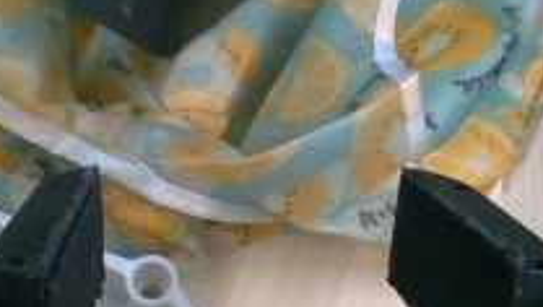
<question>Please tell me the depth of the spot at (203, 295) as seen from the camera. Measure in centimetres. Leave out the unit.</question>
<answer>21.2</answer>
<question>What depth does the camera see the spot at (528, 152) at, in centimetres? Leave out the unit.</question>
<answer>27.0</answer>
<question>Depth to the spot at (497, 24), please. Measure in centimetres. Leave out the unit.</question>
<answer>24.0</answer>
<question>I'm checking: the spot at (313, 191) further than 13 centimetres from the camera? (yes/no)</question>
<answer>yes</answer>
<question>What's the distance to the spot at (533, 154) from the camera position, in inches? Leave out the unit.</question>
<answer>10.6</answer>
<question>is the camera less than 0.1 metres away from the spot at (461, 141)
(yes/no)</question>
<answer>no</answer>
